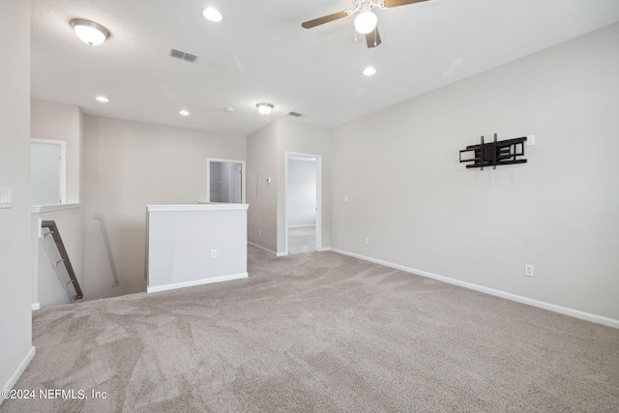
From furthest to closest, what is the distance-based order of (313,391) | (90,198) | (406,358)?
(90,198), (406,358), (313,391)

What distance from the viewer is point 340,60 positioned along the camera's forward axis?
3.04 metres

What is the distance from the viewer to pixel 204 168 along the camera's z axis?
249 inches

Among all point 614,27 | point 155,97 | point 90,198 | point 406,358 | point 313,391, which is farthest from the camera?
point 90,198

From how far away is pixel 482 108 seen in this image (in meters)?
3.31

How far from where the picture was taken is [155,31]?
2.51m

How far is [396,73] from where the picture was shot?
3.35 meters

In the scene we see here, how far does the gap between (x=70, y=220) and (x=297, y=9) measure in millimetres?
4820

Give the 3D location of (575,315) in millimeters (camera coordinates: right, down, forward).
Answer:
(2667, 1094, 2594)

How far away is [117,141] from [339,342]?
588 cm

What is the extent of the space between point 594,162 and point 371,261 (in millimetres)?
3131

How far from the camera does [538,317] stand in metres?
2.59

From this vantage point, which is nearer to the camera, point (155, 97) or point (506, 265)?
point (506, 265)

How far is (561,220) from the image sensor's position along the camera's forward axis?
8.84 feet

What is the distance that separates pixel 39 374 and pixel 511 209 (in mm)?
4470

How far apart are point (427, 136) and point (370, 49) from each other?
5.61ft

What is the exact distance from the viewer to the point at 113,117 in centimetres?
527

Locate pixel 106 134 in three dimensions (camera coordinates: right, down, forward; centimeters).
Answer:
(-414, -146, 529)

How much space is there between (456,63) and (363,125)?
2.10 meters

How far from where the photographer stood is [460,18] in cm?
233

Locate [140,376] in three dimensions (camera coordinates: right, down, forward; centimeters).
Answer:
(-110, 110, 168)

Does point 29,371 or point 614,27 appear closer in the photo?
point 29,371
